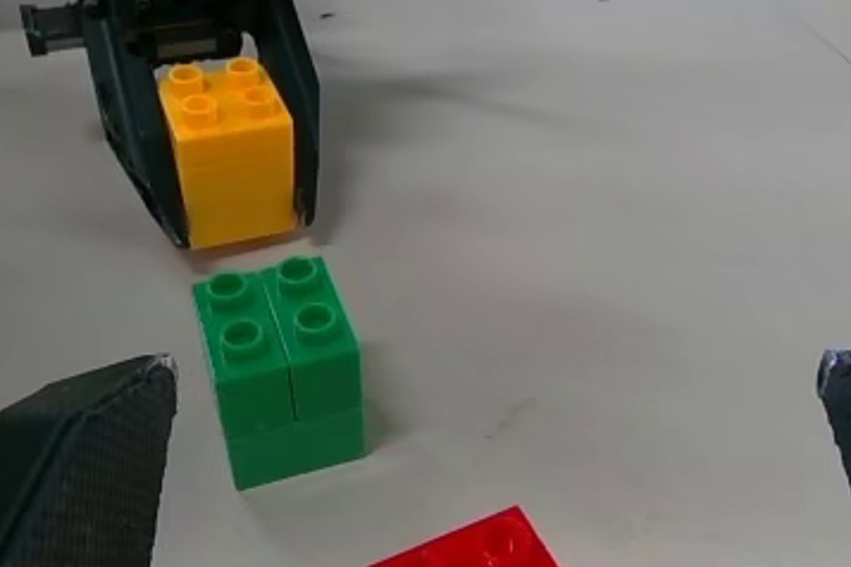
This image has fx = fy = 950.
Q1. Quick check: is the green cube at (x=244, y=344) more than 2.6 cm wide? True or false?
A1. false

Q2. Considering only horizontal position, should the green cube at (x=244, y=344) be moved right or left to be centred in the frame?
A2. right

